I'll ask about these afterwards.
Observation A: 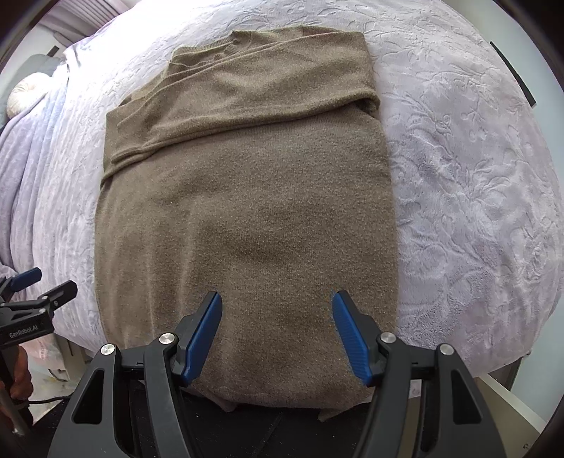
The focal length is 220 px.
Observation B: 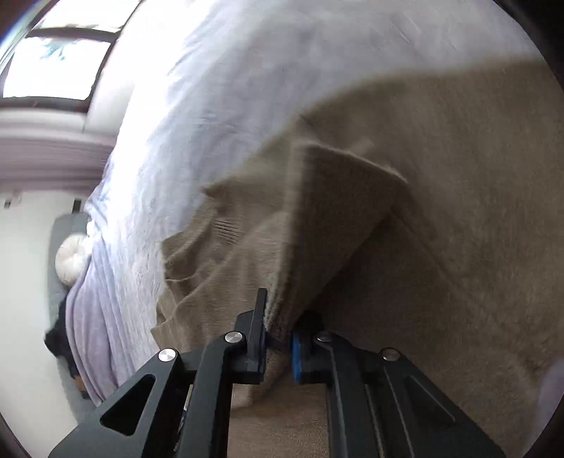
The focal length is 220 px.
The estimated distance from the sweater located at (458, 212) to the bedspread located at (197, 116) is 339 mm.
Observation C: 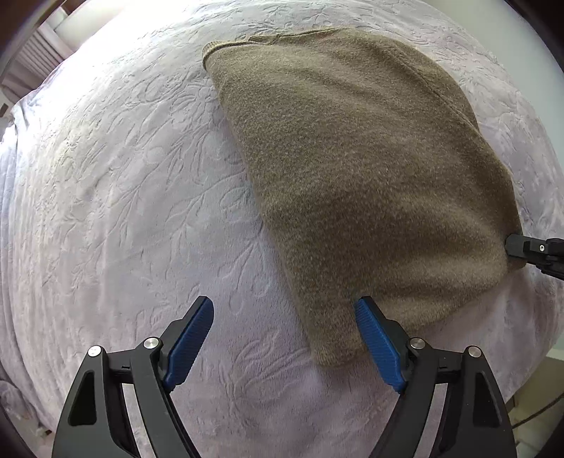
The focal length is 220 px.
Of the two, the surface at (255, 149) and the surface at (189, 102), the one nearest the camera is the surface at (255, 149).
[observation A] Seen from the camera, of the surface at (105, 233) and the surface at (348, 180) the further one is the surface at (105, 233).
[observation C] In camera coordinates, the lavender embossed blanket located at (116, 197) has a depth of 217 mm.
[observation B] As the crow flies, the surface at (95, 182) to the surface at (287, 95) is 2496 mm.
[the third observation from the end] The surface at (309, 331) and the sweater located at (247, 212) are 116 mm apart.
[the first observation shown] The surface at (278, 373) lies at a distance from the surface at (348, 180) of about 184 mm.
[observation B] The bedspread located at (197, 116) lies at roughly 277 mm from the camera.
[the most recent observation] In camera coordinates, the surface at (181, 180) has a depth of 208 mm.
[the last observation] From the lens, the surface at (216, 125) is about 210 mm away.
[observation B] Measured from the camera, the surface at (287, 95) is 168 mm away.
